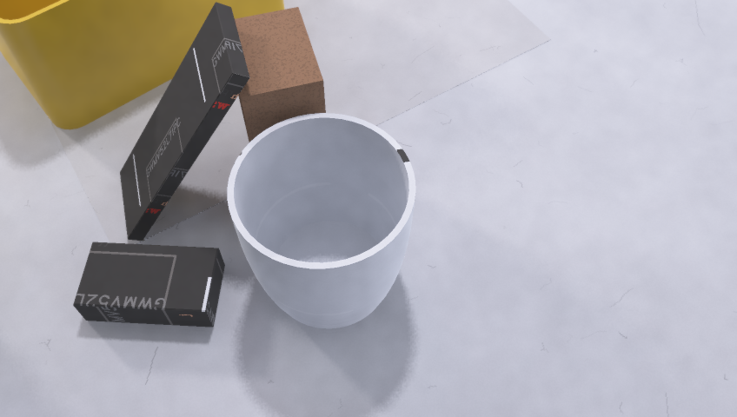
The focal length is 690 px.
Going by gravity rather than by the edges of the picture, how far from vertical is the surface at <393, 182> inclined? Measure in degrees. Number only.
2
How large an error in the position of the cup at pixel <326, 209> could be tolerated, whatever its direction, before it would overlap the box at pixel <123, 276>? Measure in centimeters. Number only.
2.2
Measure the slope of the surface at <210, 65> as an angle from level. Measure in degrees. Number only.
55
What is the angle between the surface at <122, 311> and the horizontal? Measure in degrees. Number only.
89
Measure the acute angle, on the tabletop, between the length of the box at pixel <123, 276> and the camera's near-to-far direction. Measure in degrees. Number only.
87
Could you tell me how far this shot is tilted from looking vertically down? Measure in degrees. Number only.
33
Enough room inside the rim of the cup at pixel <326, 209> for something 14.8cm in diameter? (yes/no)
no
